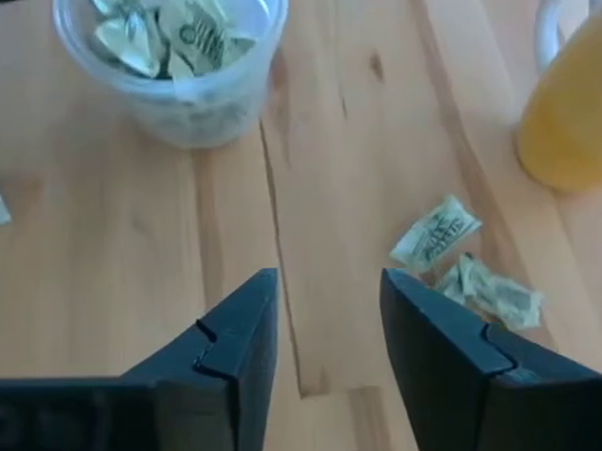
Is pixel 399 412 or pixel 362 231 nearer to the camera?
pixel 399 412

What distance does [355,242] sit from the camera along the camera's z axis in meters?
0.255

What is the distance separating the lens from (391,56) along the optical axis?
29.7 cm

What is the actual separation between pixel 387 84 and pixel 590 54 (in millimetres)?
121

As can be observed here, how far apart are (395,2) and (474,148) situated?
0.125 meters

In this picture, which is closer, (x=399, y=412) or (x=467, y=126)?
(x=399, y=412)

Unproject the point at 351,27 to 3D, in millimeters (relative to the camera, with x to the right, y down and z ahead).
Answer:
(36, -139, 302)

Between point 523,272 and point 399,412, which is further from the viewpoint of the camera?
point 523,272

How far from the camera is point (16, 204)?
247 millimetres

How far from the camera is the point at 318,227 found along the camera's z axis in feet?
0.841

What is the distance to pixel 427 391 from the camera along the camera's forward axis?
82 millimetres

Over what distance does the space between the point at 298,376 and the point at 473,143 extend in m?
0.181

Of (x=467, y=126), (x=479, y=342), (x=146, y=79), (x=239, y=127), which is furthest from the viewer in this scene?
(x=467, y=126)

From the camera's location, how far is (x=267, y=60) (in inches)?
7.96

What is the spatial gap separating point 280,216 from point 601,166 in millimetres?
173

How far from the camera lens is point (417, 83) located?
11.48 inches

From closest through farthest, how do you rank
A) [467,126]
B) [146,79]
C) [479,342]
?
[479,342]
[146,79]
[467,126]

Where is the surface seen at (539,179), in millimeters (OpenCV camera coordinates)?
(148, -29, 270)

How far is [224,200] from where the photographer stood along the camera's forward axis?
0.257m

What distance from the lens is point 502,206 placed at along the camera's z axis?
0.268m

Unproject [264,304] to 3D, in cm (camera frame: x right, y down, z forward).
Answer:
(-0.7, 1.5, 8.4)

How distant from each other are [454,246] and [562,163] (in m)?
0.074

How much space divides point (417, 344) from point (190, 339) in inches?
1.73
